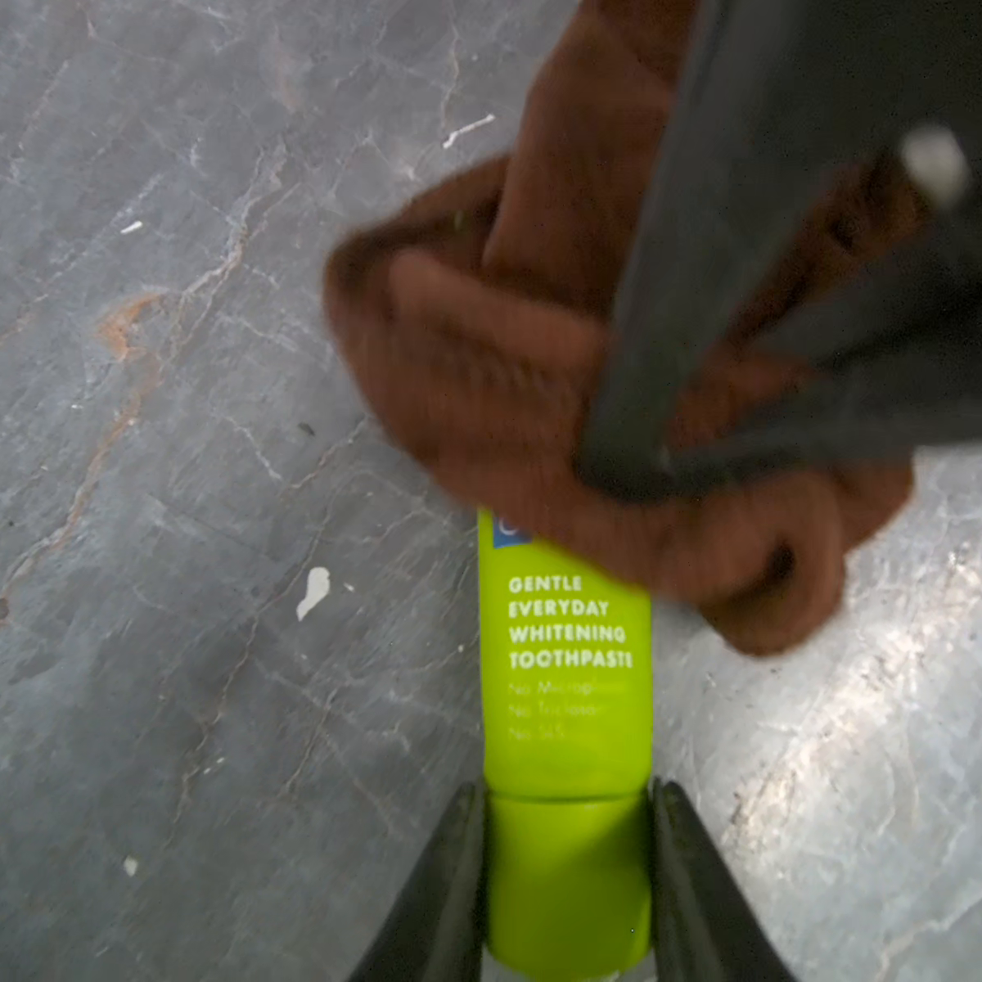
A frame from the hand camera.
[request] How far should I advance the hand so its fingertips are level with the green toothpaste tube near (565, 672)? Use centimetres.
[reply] 0.5
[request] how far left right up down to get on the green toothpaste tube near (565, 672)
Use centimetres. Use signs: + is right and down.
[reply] [+0.0, -2.4]
